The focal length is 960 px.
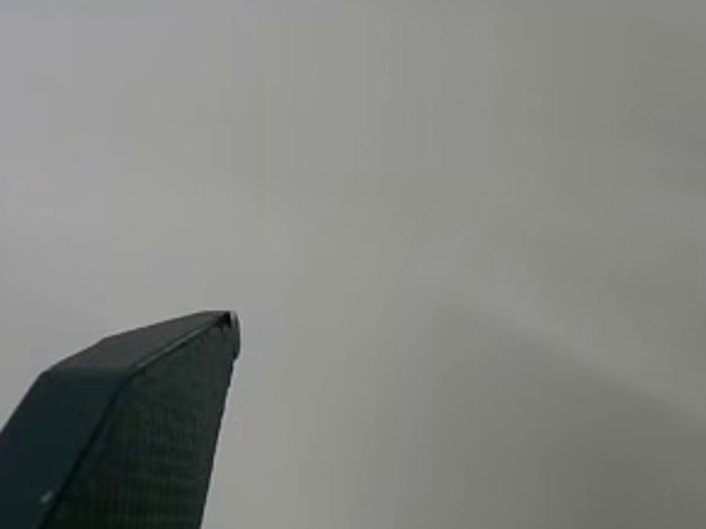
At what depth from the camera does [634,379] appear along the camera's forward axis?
141 mm

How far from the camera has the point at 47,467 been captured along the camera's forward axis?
6.7 centimetres

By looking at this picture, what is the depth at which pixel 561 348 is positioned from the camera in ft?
0.49

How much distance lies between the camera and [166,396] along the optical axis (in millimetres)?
83
